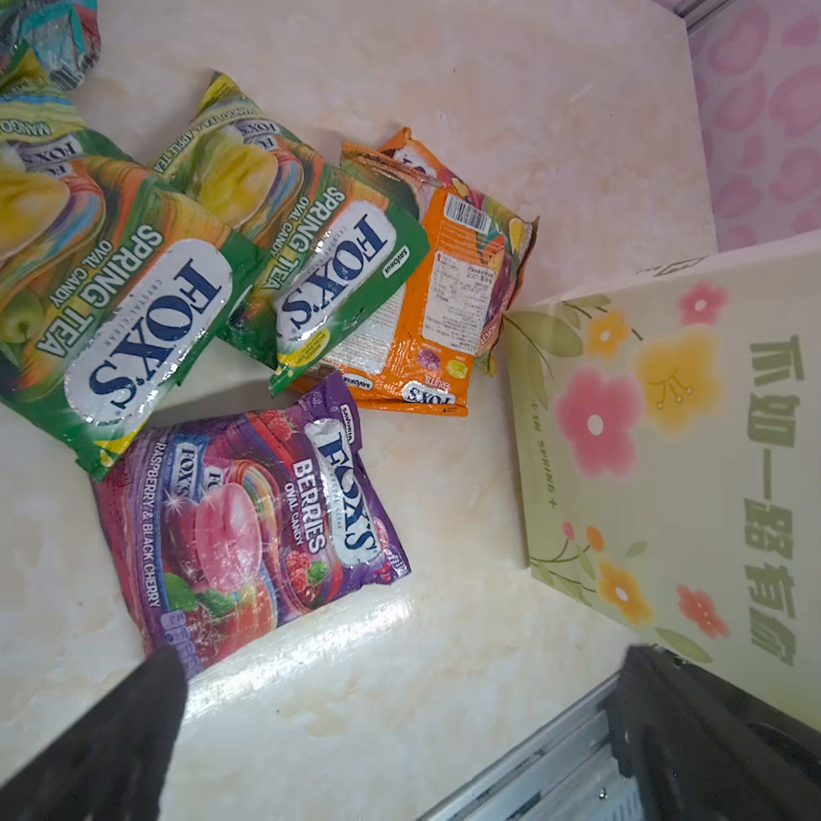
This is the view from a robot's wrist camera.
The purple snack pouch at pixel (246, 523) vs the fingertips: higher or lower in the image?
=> higher
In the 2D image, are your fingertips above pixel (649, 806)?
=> yes
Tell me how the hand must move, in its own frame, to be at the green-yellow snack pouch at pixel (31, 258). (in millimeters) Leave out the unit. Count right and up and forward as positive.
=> [-161, 53, 152]
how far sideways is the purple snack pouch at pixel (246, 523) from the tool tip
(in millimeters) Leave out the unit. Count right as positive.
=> -79
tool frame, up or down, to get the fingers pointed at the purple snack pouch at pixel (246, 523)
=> down
